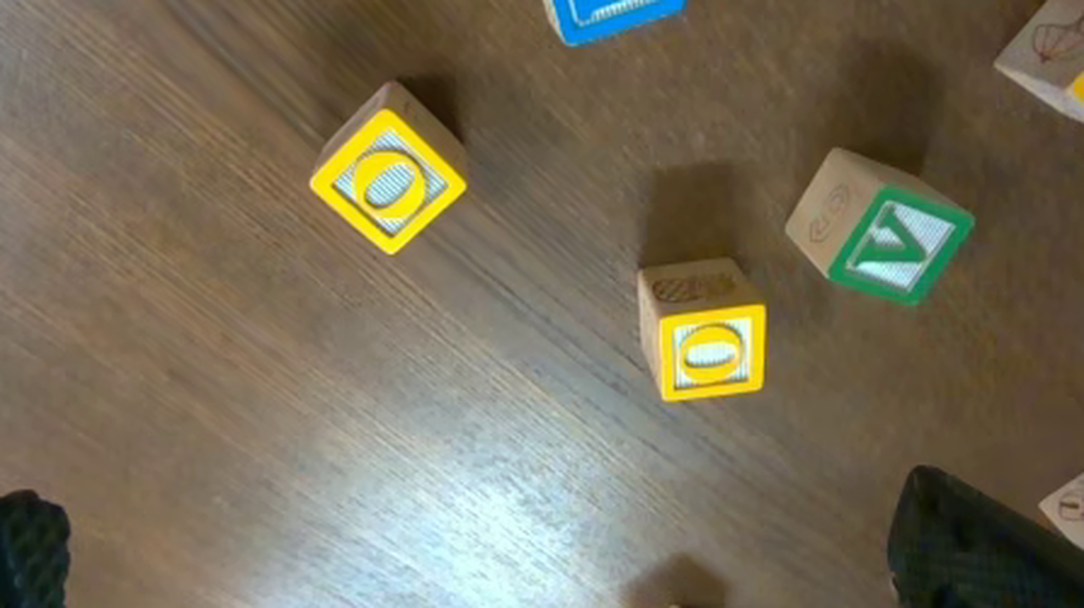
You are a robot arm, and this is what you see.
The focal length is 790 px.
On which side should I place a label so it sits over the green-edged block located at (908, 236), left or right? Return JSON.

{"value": "right"}

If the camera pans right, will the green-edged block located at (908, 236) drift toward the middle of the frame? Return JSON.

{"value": "yes"}

